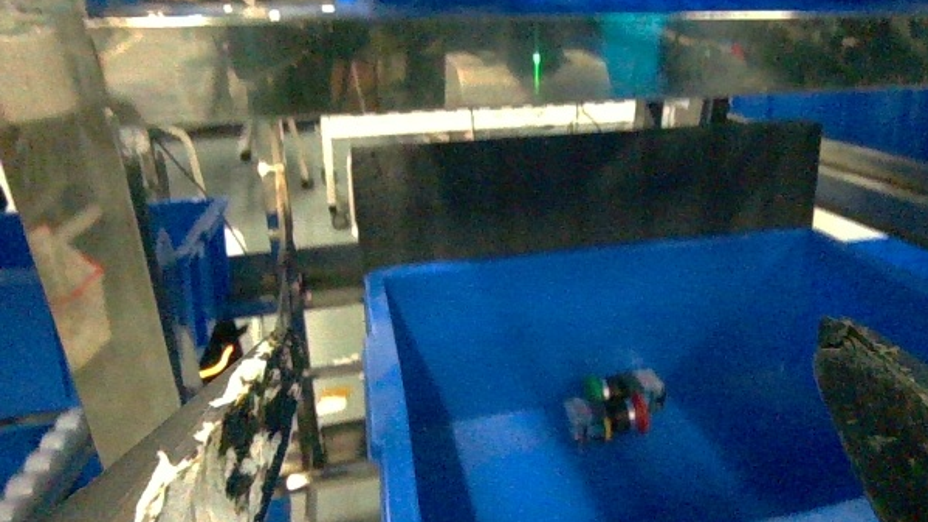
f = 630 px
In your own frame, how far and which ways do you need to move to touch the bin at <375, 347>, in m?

left: 0.100 meters, then down: 0.233 meters, then forward: 0.246 meters

